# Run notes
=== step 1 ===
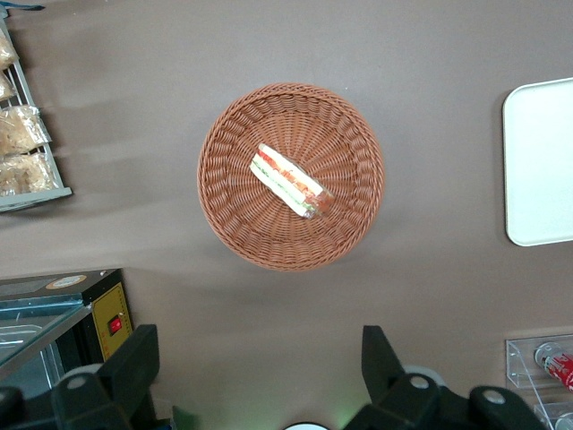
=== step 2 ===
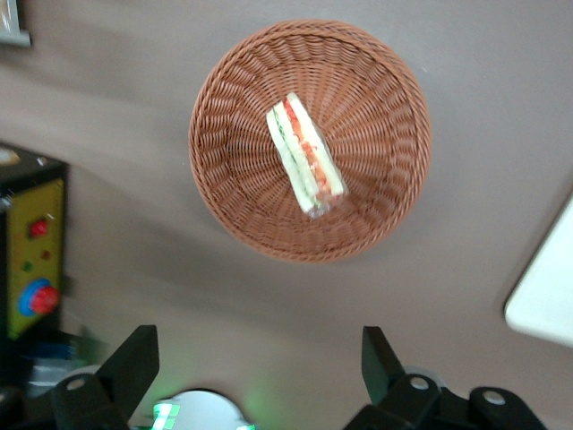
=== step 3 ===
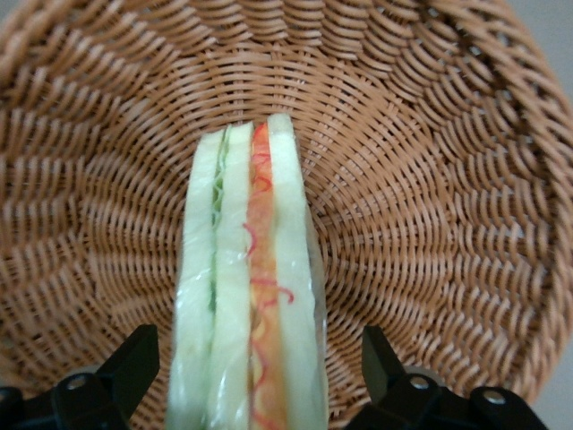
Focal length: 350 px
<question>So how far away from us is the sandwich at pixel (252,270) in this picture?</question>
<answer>Roughly 12.1 cm</answer>
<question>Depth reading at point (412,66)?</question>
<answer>Roughly 16.0 cm</answer>
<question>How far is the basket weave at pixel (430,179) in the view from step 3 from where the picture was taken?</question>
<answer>Roughly 18.6 cm</answer>
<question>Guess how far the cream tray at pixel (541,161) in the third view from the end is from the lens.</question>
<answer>Roughly 56.8 cm</answer>
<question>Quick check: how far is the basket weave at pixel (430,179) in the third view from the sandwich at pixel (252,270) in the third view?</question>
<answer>Roughly 11.7 cm</answer>
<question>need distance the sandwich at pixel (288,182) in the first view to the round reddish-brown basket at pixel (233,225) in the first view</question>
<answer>Roughly 14.6 cm</answer>
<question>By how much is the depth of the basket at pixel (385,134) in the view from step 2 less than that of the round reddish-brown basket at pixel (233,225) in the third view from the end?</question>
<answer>14.4 cm</answer>
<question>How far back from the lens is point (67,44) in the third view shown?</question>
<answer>Roughly 15.0 cm</answer>
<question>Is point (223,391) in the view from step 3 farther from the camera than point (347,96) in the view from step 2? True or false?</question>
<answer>False</answer>
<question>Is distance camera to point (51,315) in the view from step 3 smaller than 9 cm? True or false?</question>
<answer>False</answer>
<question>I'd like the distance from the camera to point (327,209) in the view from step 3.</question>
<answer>Roughly 19.4 cm</answer>
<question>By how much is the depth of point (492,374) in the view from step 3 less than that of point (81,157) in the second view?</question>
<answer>33.2 cm</answer>
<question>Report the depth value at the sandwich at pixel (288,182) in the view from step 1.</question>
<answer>Roughly 50.1 cm</answer>
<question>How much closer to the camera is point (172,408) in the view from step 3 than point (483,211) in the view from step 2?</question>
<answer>36.9 cm</answer>
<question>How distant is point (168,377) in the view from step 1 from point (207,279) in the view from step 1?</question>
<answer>Roughly 22.4 cm</answer>
